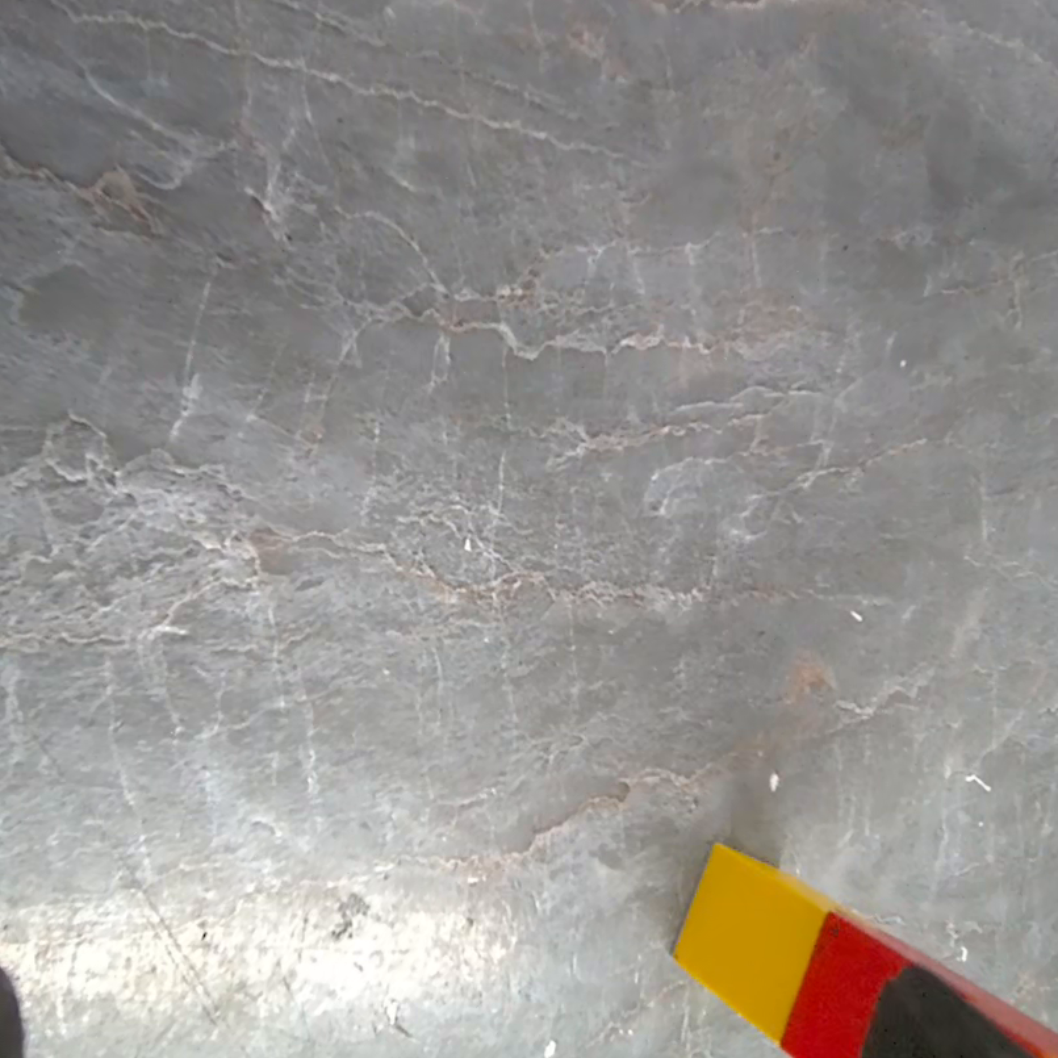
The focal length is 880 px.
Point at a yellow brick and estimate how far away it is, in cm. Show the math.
Pixel: (753, 918)
Opposite edges: (686, 919), (807, 965)
Size in the image = √((807 - 686)² + (965 - 919)²) = 129 px
True size ≈ 3.3 cm
Depth = focal length × true size / size in the image = 880 × 3.3 / 129 = 22.5 cm
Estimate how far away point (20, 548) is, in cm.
15.6
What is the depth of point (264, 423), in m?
0.17
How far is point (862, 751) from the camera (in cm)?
27.0
